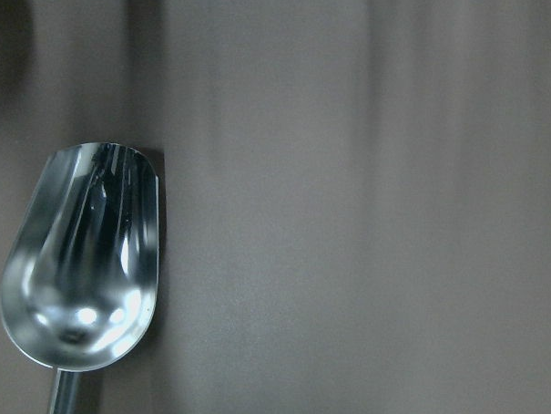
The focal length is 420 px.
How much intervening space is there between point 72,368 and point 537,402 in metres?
0.382

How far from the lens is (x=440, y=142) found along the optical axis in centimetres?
31.5

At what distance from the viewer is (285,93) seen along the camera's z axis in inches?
11.79

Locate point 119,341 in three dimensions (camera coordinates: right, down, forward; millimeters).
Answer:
(-106, 91, 286)

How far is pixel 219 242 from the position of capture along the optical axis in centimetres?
31.6

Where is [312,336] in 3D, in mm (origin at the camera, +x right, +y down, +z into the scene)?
(30, 103, 337)

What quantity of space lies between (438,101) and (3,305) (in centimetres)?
32.9

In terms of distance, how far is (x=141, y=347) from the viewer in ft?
1.075

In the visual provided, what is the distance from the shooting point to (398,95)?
0.306 m

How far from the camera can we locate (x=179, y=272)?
1.045 feet

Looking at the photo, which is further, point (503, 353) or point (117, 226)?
point (503, 353)

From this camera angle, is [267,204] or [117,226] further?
[267,204]

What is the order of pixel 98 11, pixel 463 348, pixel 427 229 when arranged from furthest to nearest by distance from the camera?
pixel 463 348 > pixel 427 229 > pixel 98 11

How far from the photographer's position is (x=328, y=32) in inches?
11.57

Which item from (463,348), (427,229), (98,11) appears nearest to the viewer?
(98,11)

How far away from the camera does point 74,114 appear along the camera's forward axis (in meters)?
0.291

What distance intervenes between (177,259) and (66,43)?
0.166m

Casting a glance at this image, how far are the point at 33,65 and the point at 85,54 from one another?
3.5 cm

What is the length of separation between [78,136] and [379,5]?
0.228 m

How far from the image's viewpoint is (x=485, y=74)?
1.011 ft

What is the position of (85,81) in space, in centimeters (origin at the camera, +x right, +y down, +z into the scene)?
(-12.9, -8.5, 28.8)

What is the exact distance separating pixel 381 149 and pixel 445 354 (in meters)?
0.182
